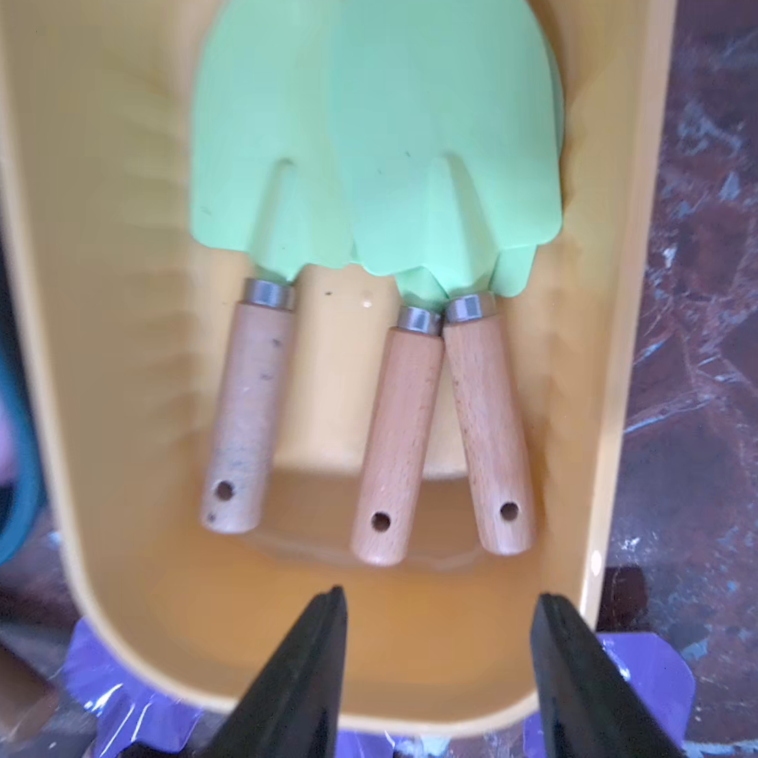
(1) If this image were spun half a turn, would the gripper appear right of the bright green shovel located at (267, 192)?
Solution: No
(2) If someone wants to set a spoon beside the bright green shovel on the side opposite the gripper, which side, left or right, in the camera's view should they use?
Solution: Left
